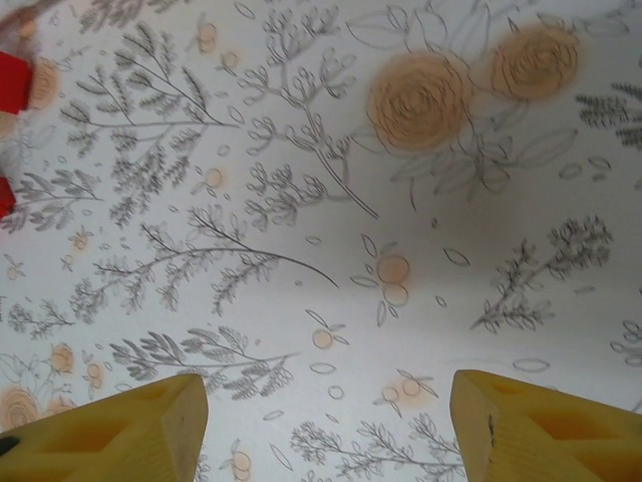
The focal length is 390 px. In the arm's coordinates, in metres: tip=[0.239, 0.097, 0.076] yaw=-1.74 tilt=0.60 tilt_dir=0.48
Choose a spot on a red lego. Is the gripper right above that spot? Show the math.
Red lego: pixel (10, 104)
Going straight down, the gripper lands at: (391, 334)
Gap right in the picture ≈ -0.215 m
Gap up in the picture ≈ 0.120 m
Picture right, in the arm's axes = (cos(yaw), sin(yaw)) = (cos(-1.74), sin(-1.74)) = (-0.168, -0.986)
Picture up, in the arm's axes = (-sin(yaw), cos(yaw)) = (0.986, -0.168)
Move = gap right · picture right + gap up · picture up = -0.215 · (-0.168, -0.986) + 0.120 · (0.986, -0.168) = (0.154, 0.192) m
New position = tip + move = (0.239, 0.097) + (0.154, 0.192) = (0.393, 0.289) m
Distance to move = √(0.154² + 0.192²) = 0.246 m
Lined up (within 0.02 m)? 0.246 ≥ 0.02, so no
